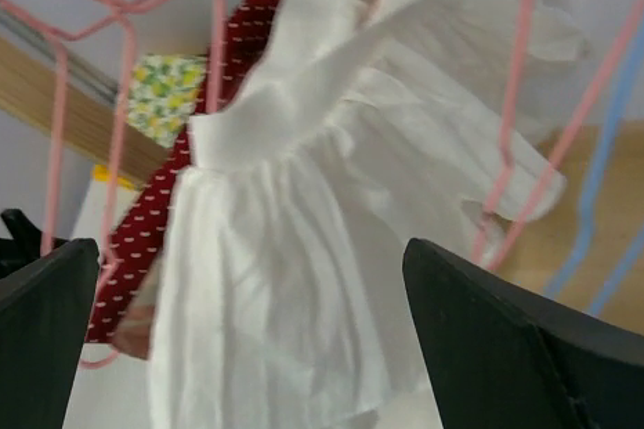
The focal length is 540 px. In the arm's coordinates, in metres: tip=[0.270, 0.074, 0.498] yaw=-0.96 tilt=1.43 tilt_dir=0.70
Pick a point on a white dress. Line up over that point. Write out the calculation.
White dress: at (353, 148)
Spot straight below the gripper: (528, 420)
Gap right in the picture ≈ -0.017 m
Gap up in the picture ≈ 0.117 m
Picture right, in the arm's axes = (cos(yaw), sin(yaw)) = (cos(-0.96), sin(-0.96)) = (0.574, -0.819)
Picture up, in the arm's axes = (-sin(yaw), cos(yaw)) = (0.819, 0.574)
Move = gap right * picture right + gap up * picture up = -0.017 * (0.574, -0.819) + 0.117 * (0.819, 0.574) = (0.086, 0.081) m
Target = tip + move = (0.270, 0.074) + (0.086, 0.081) = (0.356, 0.155) m
Length of the move = sqrt(0.086^2 + 0.081^2) = 0.118 m
Lined up already (within 0.02 m)? 0.118 >= 0.02, so no
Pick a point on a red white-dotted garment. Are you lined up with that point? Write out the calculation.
Red white-dotted garment: at (137, 238)
Spot straight below the gripper: (528, 420)
Gap right in the picture ≈ -0.185 m
Gap up in the picture ≈ 0.100 m
Picture right, in the arm's axes = (cos(yaw), sin(yaw)) = (cos(-0.96), sin(-0.96)) = (0.574, -0.819)
Picture up, in the arm's axes = (-sin(yaw), cos(yaw)) = (0.819, 0.574)
Move = gap right * picture right + gap up * picture up = -0.185 * (0.574, -0.819) + 0.100 * (0.819, 0.574) = (-0.024, 0.209) m
Target = tip + move = (0.270, 0.074) + (-0.024, 0.209) = (0.246, 0.283) m
Length of the move = sqrt((-0.024)^2 + 0.209^2) = 0.210 m
Lined up (within 0.02 m)? 0.210 >= 0.02, so no
